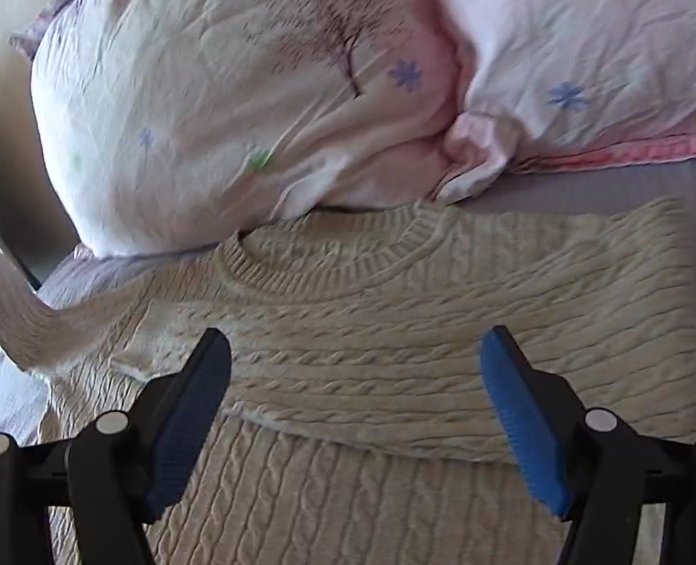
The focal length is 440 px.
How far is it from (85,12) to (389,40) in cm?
31.0

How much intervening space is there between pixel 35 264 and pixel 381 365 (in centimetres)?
98.4

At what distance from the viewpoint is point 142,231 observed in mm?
414

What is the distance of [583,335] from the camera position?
0.198 meters

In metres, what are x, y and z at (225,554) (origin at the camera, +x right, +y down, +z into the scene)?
(-0.064, 0.146, 0.195)

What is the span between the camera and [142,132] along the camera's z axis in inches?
13.79

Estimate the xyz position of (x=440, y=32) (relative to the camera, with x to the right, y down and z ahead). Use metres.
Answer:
(0.071, -0.189, 0.290)

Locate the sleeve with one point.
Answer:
(25,310)

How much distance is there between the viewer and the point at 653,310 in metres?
0.187

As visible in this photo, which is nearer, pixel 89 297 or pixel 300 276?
pixel 300 276

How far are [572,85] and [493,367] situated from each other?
0.718 feet

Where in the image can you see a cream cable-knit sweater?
(403,331)

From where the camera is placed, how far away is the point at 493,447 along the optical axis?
182 millimetres

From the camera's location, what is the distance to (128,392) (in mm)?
305

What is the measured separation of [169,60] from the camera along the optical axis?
306 millimetres

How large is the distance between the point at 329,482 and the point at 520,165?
25.4 centimetres

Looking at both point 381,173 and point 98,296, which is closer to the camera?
point 381,173

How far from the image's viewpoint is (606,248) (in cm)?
22.9

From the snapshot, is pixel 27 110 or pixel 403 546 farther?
pixel 27 110
